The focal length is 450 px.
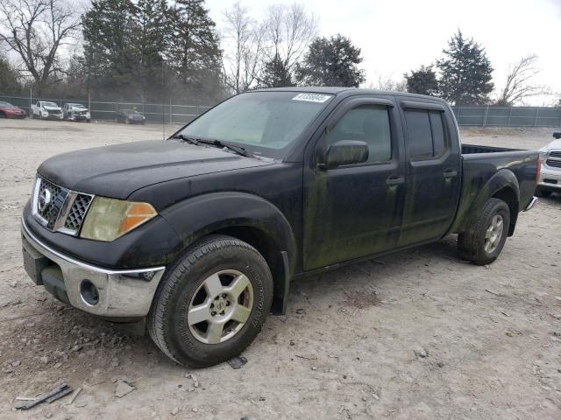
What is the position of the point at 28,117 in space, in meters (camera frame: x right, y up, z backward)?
(-22.10, 8.11, -39.19)

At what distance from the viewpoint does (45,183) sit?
2.96 metres

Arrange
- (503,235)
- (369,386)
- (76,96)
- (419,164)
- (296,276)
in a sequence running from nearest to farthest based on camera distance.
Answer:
1. (369,386)
2. (296,276)
3. (419,164)
4. (503,235)
5. (76,96)

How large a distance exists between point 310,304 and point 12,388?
2.21 m

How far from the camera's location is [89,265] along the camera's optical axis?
241 centimetres

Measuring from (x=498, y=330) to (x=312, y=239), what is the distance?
173cm

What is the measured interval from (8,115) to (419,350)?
3868 centimetres

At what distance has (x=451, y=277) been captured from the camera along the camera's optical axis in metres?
4.70

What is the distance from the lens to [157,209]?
2471 mm

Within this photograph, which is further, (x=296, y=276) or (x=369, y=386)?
(x=296, y=276)

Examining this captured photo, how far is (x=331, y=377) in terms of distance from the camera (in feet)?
9.25

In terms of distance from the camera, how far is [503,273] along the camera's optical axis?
4.94 m

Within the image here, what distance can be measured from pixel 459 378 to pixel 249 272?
5.04 feet

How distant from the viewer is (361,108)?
11.9 ft

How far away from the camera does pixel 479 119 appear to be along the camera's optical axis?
39.5 metres

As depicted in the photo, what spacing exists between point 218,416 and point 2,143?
15548 millimetres

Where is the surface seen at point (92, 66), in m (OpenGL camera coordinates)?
(-20.13, 15.44, -47.84)

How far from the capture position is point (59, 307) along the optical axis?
3445 mm

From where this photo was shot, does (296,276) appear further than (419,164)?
No

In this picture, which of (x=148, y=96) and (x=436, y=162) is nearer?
(x=436, y=162)

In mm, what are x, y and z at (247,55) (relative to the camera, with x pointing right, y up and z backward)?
(-4148, 19521, -56375)

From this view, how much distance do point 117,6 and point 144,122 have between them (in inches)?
655

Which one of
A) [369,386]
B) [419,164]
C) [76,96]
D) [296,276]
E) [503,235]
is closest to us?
[369,386]
